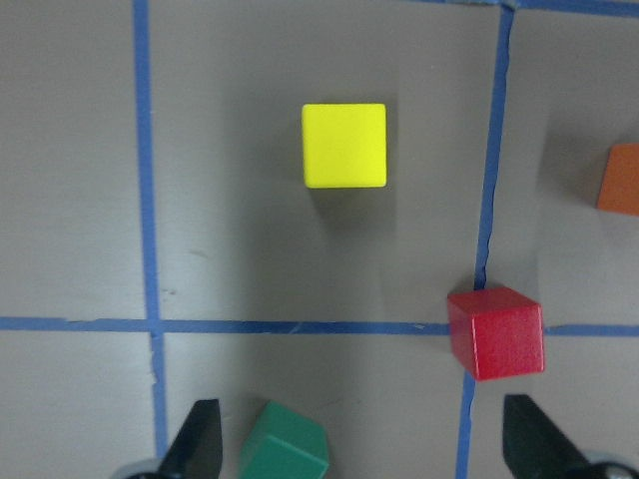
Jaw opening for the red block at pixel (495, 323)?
about 6.7 cm

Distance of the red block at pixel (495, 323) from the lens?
about 33.0 cm

